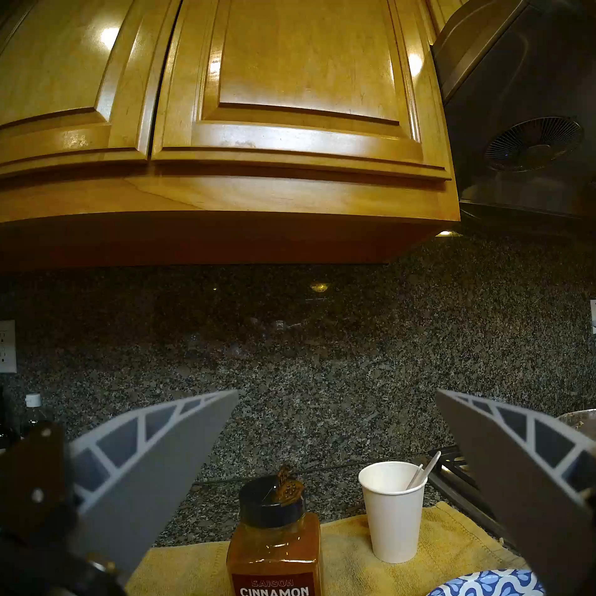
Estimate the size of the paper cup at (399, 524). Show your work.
Actual span ≈ 12.6 cm
Endpoints: (387, 461), (407, 560)
Apparent span = √((407 - 387)² + (560 - 461)²) = 101 px
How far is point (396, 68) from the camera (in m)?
0.430
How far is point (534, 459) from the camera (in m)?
0.065
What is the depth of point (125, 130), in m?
0.327
